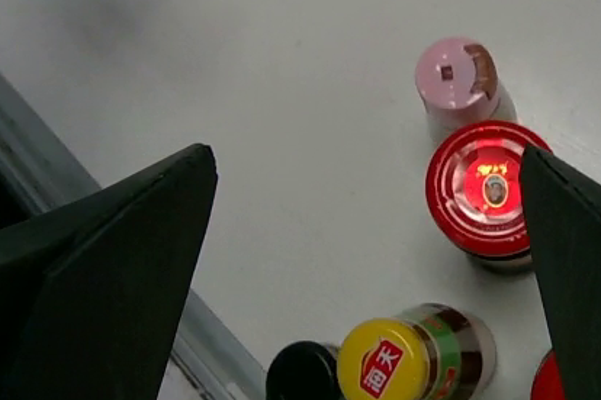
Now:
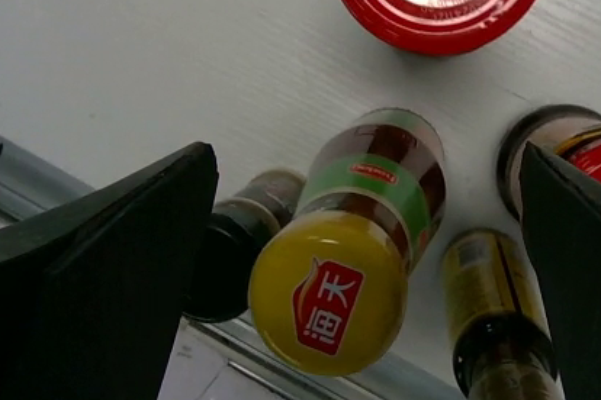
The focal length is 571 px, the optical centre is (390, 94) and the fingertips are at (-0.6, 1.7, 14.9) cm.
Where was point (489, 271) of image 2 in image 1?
out of view
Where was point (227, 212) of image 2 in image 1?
[327, 348]
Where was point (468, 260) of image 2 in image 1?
out of view
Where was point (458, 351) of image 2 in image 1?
out of view
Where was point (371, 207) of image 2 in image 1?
[425, 338]
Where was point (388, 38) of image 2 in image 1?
[452, 239]
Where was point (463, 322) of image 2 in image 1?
out of view
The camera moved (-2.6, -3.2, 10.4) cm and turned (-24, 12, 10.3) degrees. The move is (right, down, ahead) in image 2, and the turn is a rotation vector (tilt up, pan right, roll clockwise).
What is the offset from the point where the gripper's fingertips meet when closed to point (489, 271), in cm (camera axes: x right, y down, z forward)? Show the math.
Same point in image 1: out of view, so can't triangulate
Depth ≈ 23.9 cm
Right of the camera = (x - centre x) × depth / focal length = (489 - 390) × 23.9 / 571 = 4.1 cm
Down from the camera = (y - centre y) × depth / focal length = (271 - 94) × 23.9 / 571 = 7.4 cm
Offset = (right, down, depth) - fingertips = (4.1, 7.4, 23.9) - (-0.6, 1.7, 14.9) = (4.7, 5.7, 9.0) cm
Between the fingers? no
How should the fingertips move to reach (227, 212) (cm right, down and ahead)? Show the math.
Same point in image 1: (327, 348)
Lens distortion: small
Corrected for the turn = (327, 348) rotated by (24, -12, -10.3) degrees = (236, 116)
Parallax in y = 116 - 212 = -96 px
Pixels from centre = 116 - 94 = 22 px
Depth = (focal length × move down - pixels from centre × move ahead) / parallax = (571 × (-3.2) - 22 × 10.4) / (-96) = (-1827.2 - 228.8) / (-96) = -2056 / (-96) = 21.4 cm
Right of the camera = (x - centre x) × depth / focal length = (227 - 390) × 21.4 / 571 = -6.1 cm
Down from the camera = (y - centre y) × depth / focal length = (212 - 94) × 21.4 / 571 = 4.4 cm
Offset = (right, down, depth) - fingertips = (-6.1, 4.4, 21.4) - (-0.6, 1.7, 14.9) = (-5.5, 2.7, 6.5) cm
Between the fingers? no
